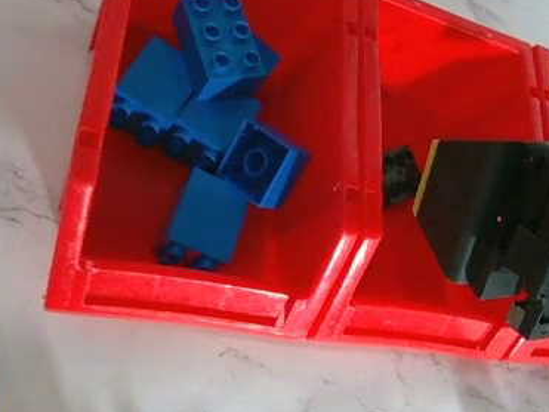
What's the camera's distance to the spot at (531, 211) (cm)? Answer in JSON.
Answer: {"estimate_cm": 19.8}
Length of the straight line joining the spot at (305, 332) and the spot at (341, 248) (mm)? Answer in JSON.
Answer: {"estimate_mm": 50}
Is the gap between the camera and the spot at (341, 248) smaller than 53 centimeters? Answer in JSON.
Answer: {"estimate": true}
